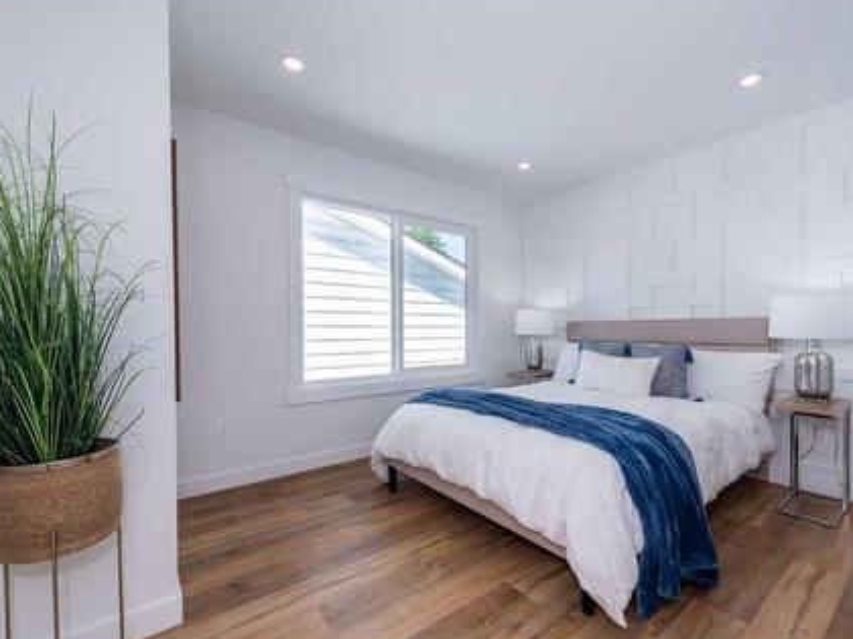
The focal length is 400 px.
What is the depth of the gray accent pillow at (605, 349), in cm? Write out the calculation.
Endpoints: (580, 347), (630, 349)
True size ~ 40.2 cm
Apparent size = sqrt((630 - 580)**2 + (349 - 347)**2) = 50 px
Distance from the camera = focal length * true size / apparent size = 400 * 40.2 / 50 = 321.6 cm
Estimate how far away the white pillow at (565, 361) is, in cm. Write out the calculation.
Endpoints: (571, 342), (563, 382)
True size ~ 37.8 cm
Apparent size = sqrt((571 - 563)**2 + (382 - 342)**2) = 41 px
Distance from the camera = focal length * true size / apparent size = 400 * 37.8 / 41 = 368.8 cm
